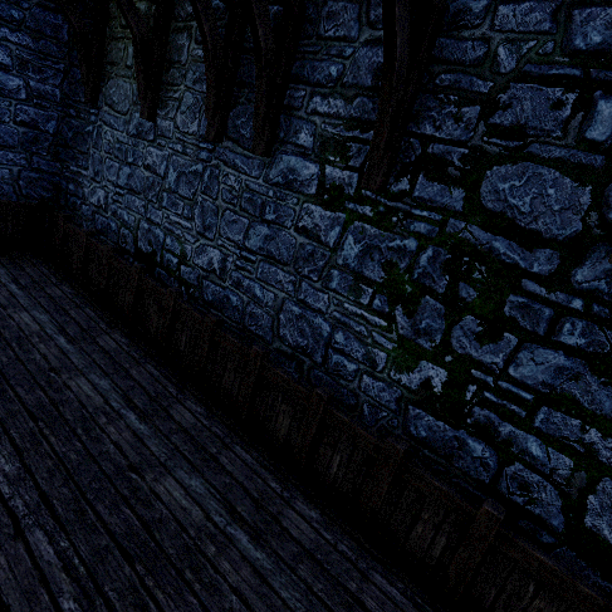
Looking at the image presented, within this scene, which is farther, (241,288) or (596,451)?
(241,288)

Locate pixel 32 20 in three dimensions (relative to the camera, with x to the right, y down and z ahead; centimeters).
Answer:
(-479, -501, 739)

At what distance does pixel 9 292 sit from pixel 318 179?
18.3ft

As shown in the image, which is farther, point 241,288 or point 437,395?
point 241,288

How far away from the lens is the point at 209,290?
5.92 m

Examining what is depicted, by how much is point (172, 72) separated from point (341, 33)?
308cm

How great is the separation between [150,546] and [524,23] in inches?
205

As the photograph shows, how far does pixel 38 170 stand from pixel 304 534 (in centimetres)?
849

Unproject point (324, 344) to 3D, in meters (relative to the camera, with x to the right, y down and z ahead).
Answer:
(0.23, 0.45, 4.63)

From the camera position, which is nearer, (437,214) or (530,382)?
(530,382)

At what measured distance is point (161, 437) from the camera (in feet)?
14.8

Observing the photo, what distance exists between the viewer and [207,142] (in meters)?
5.75

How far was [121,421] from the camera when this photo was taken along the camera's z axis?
4597 millimetres

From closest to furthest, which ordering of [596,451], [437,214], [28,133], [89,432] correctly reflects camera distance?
1. [596,451]
2. [437,214]
3. [89,432]
4. [28,133]

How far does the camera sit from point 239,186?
5397 mm

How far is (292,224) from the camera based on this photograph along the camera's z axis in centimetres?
485

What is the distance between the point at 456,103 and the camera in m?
3.56

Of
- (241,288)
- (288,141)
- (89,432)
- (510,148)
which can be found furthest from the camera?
(241,288)

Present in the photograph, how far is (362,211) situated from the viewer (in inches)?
167

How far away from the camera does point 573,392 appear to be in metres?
3.09

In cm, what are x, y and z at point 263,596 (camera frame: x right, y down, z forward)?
(-33, 230, 315)

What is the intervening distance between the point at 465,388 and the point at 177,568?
2850 millimetres

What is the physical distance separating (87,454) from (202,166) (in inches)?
156
